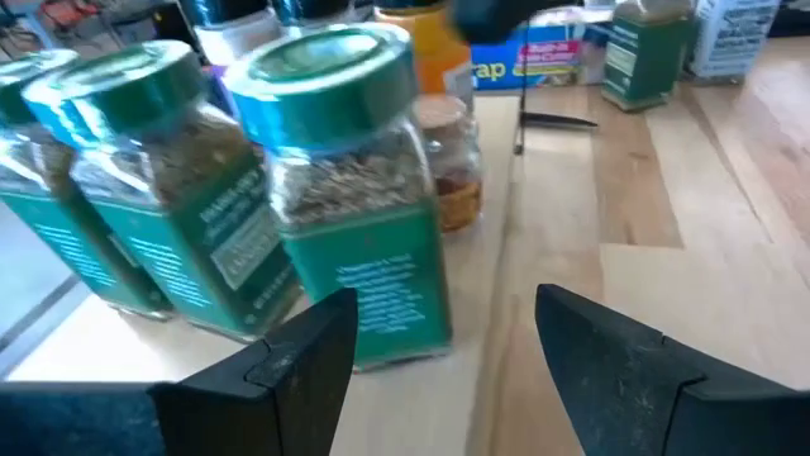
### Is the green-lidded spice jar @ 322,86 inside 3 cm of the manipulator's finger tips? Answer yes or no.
No.

